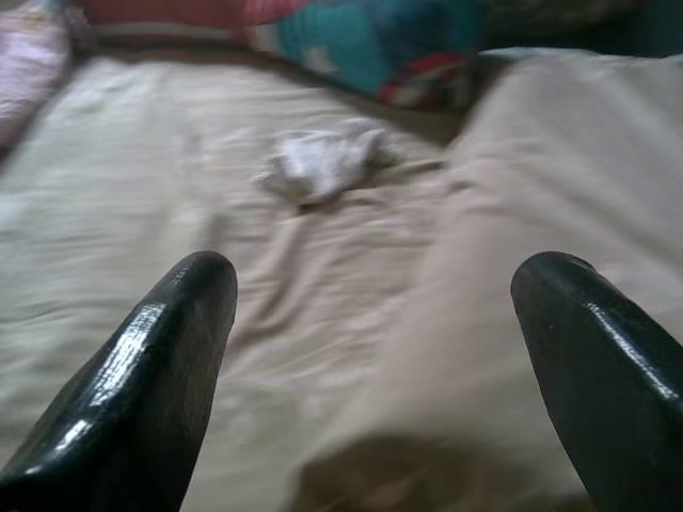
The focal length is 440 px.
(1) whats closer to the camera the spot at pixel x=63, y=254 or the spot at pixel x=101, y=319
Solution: the spot at pixel x=101, y=319
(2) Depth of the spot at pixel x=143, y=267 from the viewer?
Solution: 459 millimetres
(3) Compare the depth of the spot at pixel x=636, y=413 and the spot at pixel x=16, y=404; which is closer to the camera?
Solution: the spot at pixel x=636, y=413
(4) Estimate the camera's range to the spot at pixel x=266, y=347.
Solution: 393 millimetres
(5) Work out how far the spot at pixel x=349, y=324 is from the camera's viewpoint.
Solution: 417 millimetres
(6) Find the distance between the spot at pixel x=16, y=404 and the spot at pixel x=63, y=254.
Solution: 184 millimetres
